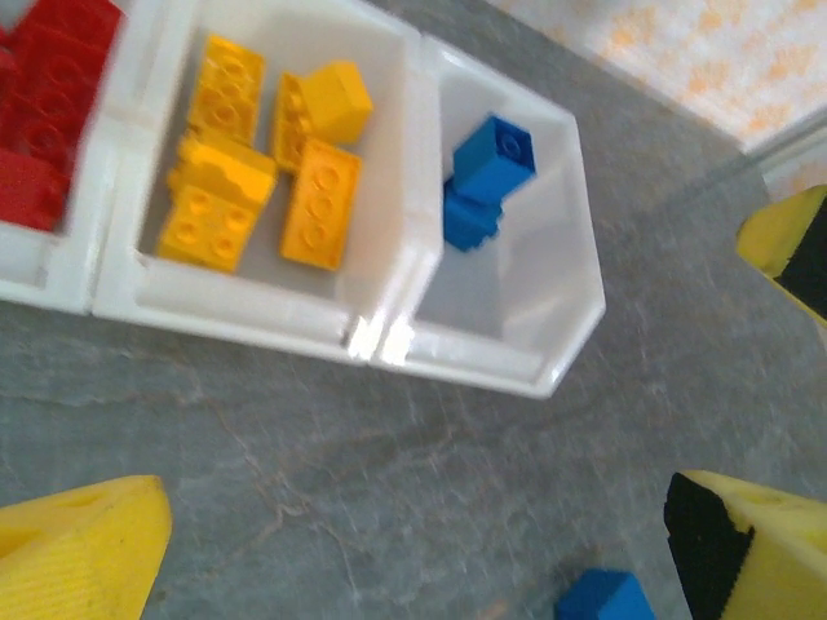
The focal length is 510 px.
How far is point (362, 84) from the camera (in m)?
0.272
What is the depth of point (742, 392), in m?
0.479
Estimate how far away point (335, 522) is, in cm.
24.4
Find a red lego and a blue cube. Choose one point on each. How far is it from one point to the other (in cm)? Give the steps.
Red lego: at (32, 190), depth ≈ 19.4 cm
Blue cube: at (495, 160), depth ≈ 28.2 cm
Gap across the image ≈ 19.7 cm
Depth gap = 28.2 - 19.4 = 8.8 cm
Total distance = sqrt(gap across the image^2 + depth gap^2) = sqrt(19.7^2 + 8.8^2) = 21.6 cm
